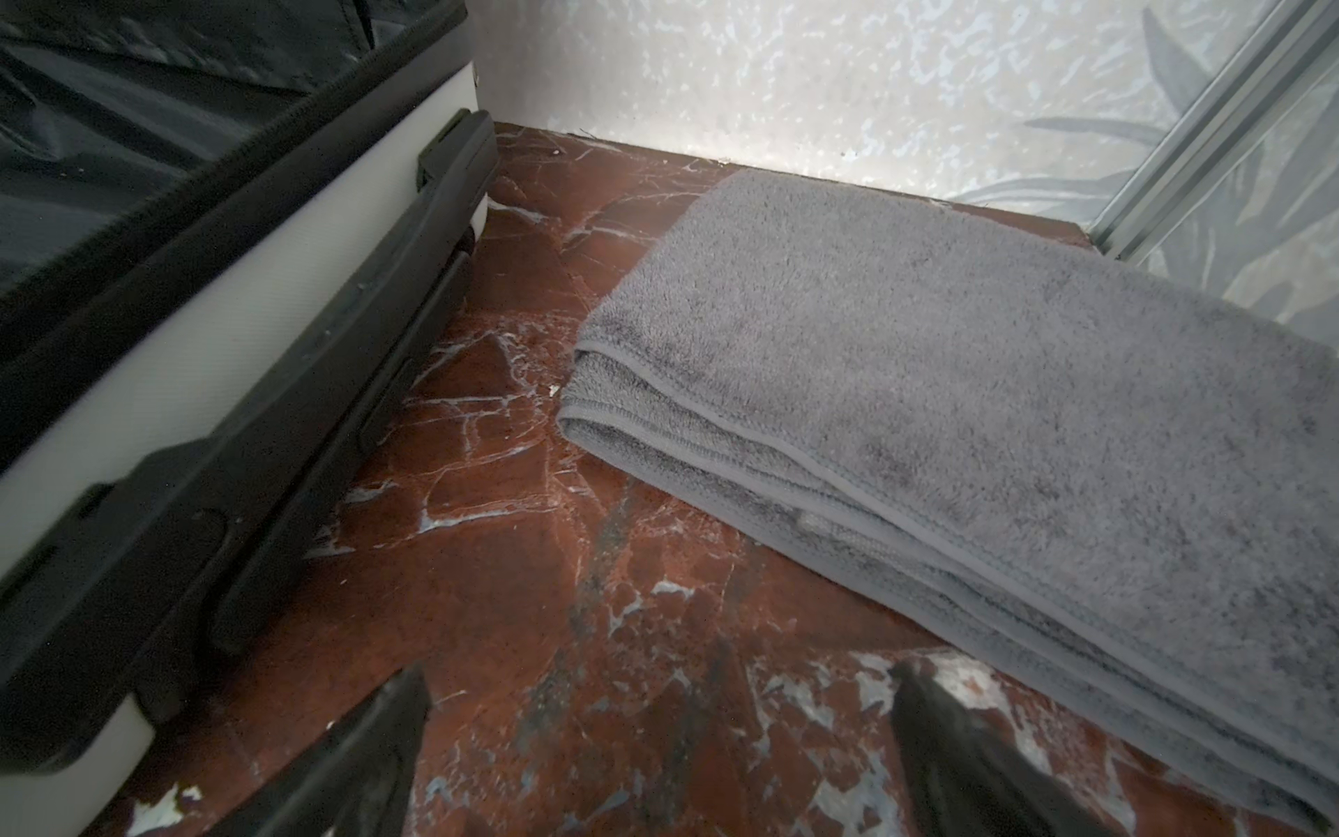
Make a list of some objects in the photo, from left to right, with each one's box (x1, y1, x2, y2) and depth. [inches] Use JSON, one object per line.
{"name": "white and black suitcase", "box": [0, 0, 498, 837], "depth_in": 4.1}
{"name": "gray folded towel", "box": [558, 172, 1339, 831], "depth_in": 6.7}

